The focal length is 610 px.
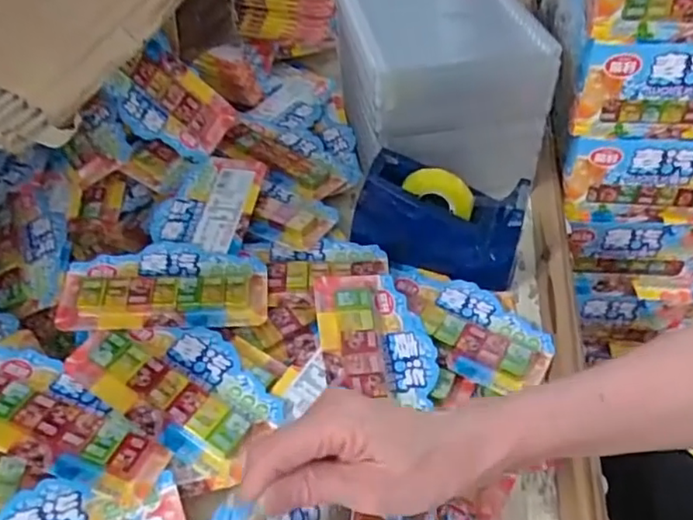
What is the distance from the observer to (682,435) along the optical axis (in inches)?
12.58

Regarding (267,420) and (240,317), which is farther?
(240,317)

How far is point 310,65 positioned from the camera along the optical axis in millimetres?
719

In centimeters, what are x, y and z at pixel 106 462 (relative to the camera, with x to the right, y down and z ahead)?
(-14.2, 12.0, 36.3)

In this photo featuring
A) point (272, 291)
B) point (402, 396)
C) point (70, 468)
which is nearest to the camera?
point (70, 468)

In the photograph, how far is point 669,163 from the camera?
541 mm

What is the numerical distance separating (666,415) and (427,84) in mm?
284

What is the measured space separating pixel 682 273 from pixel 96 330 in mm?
555

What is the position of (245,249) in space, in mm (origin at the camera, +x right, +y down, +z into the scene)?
(-83, -9, 504)

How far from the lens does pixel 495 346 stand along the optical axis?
0.444m

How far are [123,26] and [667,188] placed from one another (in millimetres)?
474

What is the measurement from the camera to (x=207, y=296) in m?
0.444

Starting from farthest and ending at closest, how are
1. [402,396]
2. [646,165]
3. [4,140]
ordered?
[646,165] → [402,396] → [4,140]

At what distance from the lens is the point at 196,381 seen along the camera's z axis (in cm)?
40.8

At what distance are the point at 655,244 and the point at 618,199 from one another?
2.72 inches

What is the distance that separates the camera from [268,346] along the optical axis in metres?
0.449

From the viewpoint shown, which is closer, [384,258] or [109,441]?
[109,441]

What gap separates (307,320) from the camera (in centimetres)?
46.5

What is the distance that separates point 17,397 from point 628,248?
546 millimetres

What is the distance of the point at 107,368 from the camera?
40.6 cm

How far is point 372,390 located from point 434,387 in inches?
1.79

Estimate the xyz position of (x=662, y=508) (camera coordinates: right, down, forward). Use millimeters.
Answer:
(227, 178, 440)

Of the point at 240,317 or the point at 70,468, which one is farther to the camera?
the point at 240,317
